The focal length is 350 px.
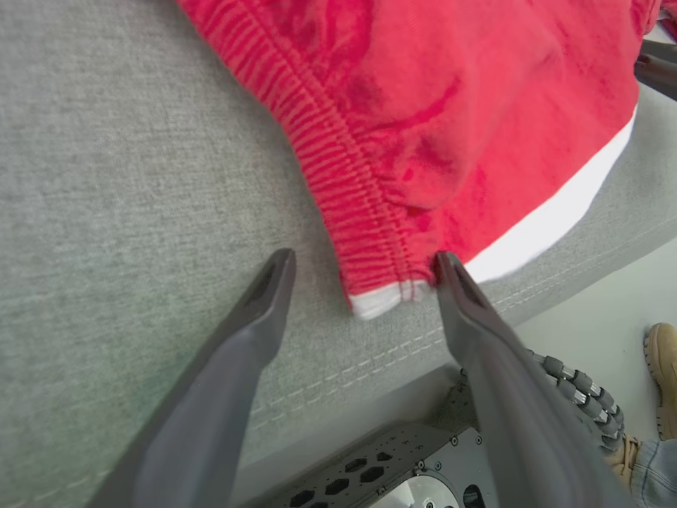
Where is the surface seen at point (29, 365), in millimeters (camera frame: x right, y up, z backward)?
(-68, -25, -77)

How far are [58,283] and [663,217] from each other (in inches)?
14.31

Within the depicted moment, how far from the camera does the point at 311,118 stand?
10.2 centimetres

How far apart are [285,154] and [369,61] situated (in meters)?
0.037

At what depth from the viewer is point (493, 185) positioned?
14.0cm

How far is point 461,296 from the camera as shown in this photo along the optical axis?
0.085m

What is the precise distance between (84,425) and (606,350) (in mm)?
941

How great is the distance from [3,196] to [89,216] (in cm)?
1.7

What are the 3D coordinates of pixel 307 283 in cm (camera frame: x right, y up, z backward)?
(-1.0, -0.9, -10.9)

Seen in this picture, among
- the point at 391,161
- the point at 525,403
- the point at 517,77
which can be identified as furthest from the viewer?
the point at 517,77

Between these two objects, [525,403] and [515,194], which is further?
[515,194]

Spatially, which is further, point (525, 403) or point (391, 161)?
point (391, 161)

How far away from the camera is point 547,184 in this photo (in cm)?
15.6

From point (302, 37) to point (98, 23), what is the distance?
0.053 metres

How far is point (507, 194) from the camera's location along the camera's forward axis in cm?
14.3

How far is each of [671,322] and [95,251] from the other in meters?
1.264

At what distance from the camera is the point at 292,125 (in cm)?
10.3

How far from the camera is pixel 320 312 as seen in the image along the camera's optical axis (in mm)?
110

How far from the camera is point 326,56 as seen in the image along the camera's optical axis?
9.6cm

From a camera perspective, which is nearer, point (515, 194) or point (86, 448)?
point (86, 448)

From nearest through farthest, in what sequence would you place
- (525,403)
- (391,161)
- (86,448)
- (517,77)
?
1. (525,403)
2. (86,448)
3. (391,161)
4. (517,77)

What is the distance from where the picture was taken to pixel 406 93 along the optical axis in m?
0.103

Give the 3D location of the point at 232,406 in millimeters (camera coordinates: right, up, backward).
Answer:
(-20, -29, -67)
